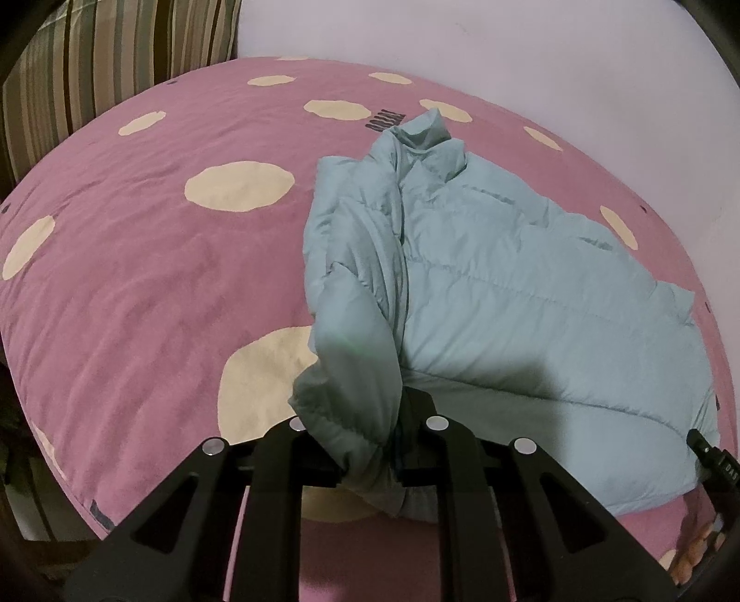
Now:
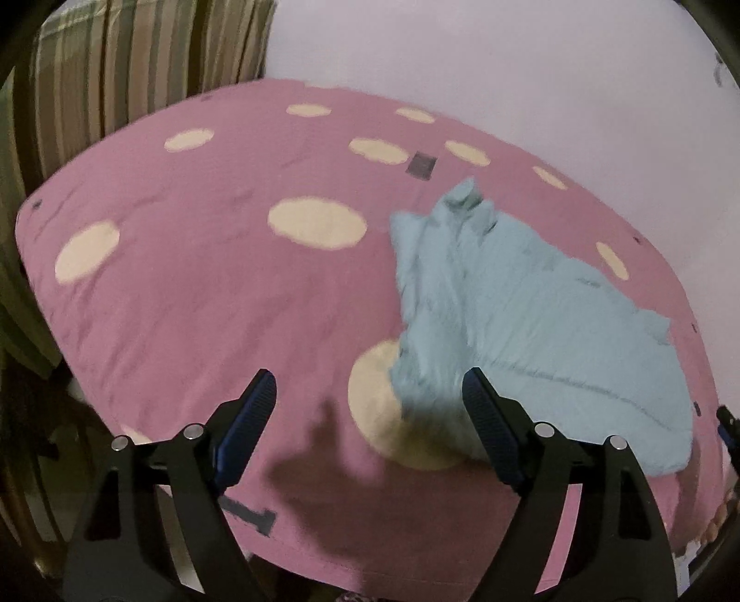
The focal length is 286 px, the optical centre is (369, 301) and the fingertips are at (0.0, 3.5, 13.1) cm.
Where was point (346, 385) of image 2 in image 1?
[217, 391]
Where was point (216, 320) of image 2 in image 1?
[105, 306]
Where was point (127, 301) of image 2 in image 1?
[43, 291]
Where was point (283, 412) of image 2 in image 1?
[144, 422]
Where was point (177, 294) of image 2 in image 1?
[81, 279]
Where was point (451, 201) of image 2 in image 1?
[401, 135]
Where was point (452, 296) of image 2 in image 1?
[379, 257]
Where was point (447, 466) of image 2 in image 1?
[352, 519]
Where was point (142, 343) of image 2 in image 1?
[46, 333]
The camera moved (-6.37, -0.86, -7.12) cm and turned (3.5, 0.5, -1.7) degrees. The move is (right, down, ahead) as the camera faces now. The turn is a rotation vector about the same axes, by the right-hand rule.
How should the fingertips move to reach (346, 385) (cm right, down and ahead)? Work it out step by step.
Match in image 1: (217, 391)
Lens distortion: too large to triangulate
Depth by eye ≈ 19.0 cm
Right of the camera ≈ -1.6 cm
Down from the camera ≈ 5.8 cm
Offset = (right, down, depth) − fingertips = (-1.6, 5.8, 19.0) − (0.0, 3.5, 13.1) = (-1.6, 2.3, 5.9) cm
Would the fingertips close on that exact spot? no
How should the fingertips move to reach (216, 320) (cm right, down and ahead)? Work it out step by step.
Match in image 1: (105, 306)
Lens distortion: too large to triangulate
Depth by eye ≈ 20.4 cm
Right of the camera ≈ -12.2 cm
Down from the camera ≈ 1.5 cm
Offset = (right, down, depth) − fingertips = (-12.2, 1.5, 20.4) − (0.0, 3.5, 13.1) = (-12.2, -2.0, 7.3) cm
Would the fingertips close on that exact spot? no
